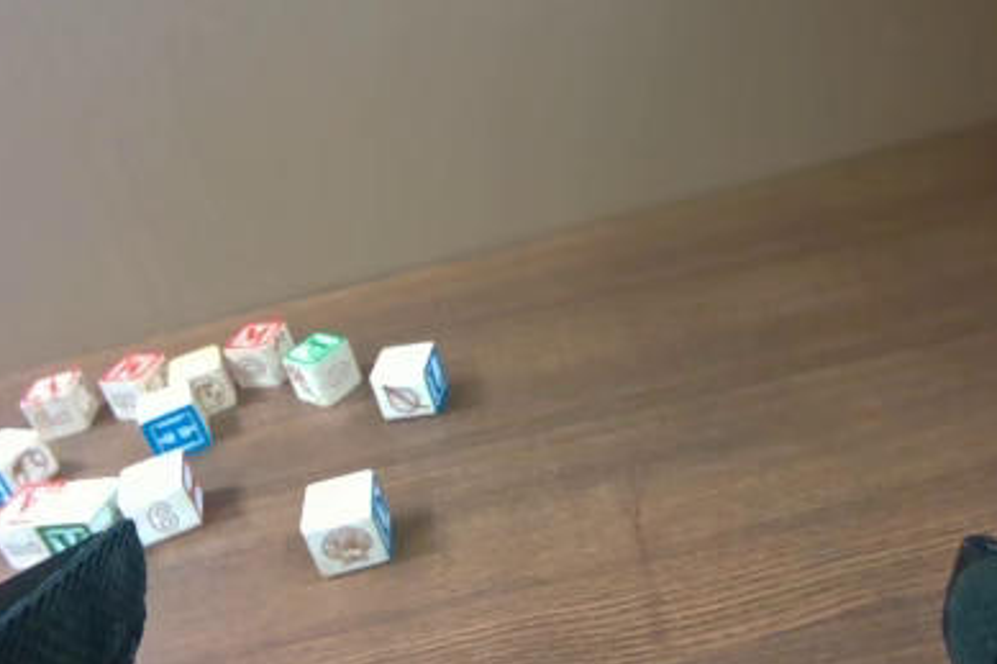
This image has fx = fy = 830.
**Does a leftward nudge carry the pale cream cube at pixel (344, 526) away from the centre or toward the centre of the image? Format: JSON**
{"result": "away from the centre"}

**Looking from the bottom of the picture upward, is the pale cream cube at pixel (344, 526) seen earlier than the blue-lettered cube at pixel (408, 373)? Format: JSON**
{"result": "yes"}

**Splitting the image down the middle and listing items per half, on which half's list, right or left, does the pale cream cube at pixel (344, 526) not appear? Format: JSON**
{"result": "right"}

